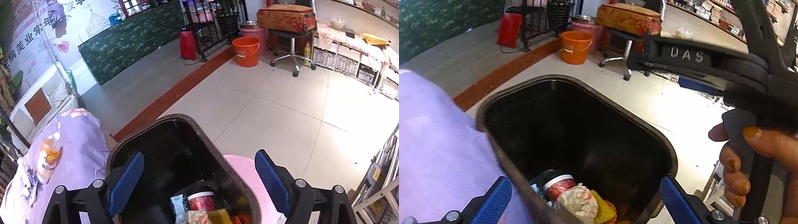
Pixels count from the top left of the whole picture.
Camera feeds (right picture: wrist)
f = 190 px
Wider than 100 mm? I mean the orange bucket near [575, 48]. Write 1 for yes and 0 for no.

1

Depth of the orange bucket near [575, 48] from the viewer?

1540 mm

dist the black trash bin near [646, 139] to the crumpled paper wrapper near [579, 204]?

177 mm

